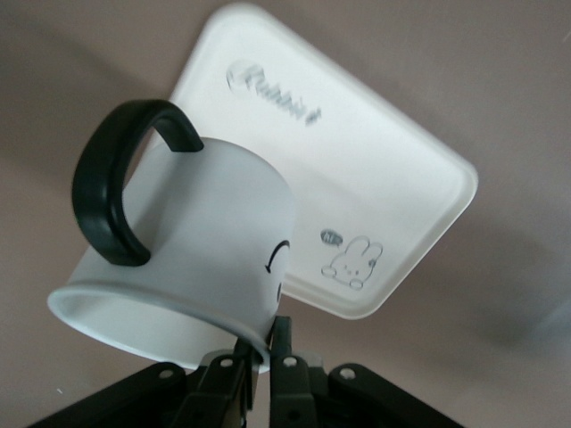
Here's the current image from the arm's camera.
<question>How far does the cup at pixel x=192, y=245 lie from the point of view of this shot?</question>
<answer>12.5 centimeters</answer>
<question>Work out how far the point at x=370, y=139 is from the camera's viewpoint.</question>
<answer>32.6 centimeters</answer>
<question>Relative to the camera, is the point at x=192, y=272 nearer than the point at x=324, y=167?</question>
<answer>Yes</answer>
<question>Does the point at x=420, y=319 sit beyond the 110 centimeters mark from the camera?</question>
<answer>No</answer>
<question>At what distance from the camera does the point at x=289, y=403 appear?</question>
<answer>9.0 centimeters</answer>
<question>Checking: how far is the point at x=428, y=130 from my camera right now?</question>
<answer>33.2 centimeters</answer>
